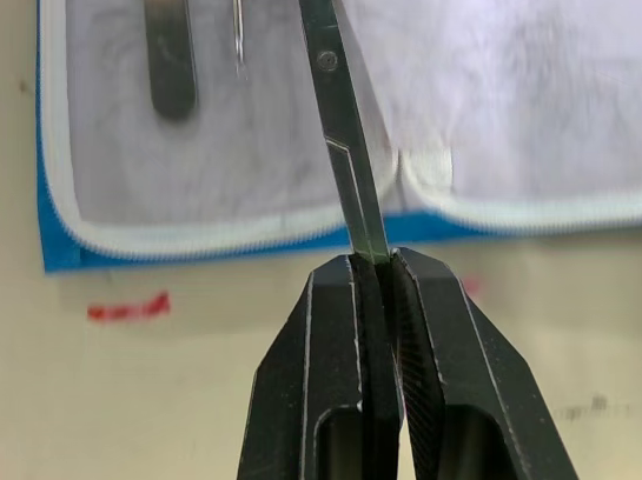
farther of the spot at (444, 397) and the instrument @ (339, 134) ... the instrument @ (339, 134)
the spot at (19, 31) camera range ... 12.0 cm
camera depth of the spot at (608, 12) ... 12.6 cm
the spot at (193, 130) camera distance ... 12.0 cm
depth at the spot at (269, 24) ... 12.2 cm
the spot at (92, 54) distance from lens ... 11.9 cm
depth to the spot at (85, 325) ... 12.0 cm
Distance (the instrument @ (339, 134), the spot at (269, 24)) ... 3.6 cm
